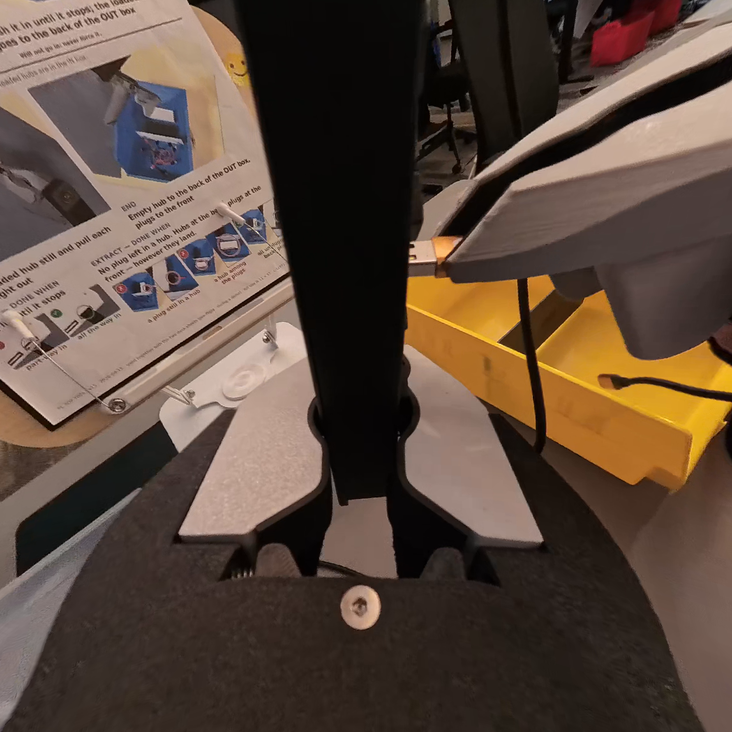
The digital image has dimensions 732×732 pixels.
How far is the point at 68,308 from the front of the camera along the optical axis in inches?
10.04

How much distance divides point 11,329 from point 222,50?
280 millimetres

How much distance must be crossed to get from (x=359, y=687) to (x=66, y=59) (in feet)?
1.262

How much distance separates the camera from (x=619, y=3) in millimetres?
3555

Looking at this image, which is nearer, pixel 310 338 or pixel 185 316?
pixel 310 338

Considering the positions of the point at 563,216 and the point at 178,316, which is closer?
the point at 563,216

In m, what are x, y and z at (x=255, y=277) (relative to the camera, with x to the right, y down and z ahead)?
(-0.106, -0.084, 0.318)

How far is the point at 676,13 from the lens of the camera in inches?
136.20

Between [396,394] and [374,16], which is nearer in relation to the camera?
[374,16]

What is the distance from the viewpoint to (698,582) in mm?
217

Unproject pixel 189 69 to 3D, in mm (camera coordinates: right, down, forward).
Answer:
(-143, -239, 274)

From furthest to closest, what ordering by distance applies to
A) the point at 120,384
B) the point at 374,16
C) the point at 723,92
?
the point at 120,384, the point at 723,92, the point at 374,16

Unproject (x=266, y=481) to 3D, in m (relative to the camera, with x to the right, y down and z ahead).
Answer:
(-0.022, 0.025, 0.072)

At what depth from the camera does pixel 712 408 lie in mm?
242

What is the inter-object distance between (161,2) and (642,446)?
0.479m

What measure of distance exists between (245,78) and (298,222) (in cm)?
35.0

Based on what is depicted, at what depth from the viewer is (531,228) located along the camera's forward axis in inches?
2.72

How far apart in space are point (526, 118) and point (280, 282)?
1.296m

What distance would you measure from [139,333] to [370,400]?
277 millimetres

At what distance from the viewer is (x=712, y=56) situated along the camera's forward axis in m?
0.077

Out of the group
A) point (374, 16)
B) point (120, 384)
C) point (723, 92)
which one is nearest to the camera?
point (374, 16)

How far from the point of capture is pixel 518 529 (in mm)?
64

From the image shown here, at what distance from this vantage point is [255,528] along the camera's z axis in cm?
6.2
